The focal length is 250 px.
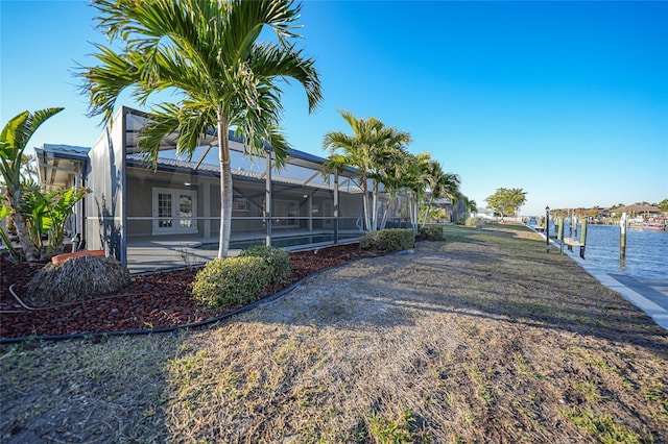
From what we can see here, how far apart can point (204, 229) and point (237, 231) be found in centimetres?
230

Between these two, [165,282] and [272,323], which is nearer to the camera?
[272,323]

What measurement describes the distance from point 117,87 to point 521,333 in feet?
20.2

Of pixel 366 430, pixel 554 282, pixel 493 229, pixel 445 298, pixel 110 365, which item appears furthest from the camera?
pixel 493 229

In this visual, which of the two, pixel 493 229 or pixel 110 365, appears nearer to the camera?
pixel 110 365

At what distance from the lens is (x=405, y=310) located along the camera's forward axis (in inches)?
140

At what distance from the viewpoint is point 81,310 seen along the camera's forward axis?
3021 mm

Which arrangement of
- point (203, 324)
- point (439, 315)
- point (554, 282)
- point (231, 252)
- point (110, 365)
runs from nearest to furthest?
point (110, 365), point (203, 324), point (439, 315), point (554, 282), point (231, 252)

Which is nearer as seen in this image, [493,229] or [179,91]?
[179,91]

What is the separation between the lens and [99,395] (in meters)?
1.76

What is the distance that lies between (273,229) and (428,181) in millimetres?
9629

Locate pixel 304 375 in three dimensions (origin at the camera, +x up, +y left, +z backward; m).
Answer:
(-1.27, 0.25, -2.06)

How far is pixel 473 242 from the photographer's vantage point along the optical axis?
494 inches

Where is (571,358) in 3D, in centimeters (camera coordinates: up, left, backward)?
(-133, -232, -244)

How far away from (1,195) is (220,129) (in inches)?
209

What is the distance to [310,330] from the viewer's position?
9.34 feet

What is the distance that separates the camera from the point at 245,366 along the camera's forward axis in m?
2.15

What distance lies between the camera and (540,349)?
2.60 meters

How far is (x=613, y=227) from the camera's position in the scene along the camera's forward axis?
31609mm

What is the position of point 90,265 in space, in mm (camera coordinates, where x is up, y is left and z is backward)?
(-608, 3423, -3512)

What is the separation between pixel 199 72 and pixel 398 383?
4363mm

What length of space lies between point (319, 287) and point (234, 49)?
3.81 m

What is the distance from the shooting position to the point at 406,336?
2.79 m
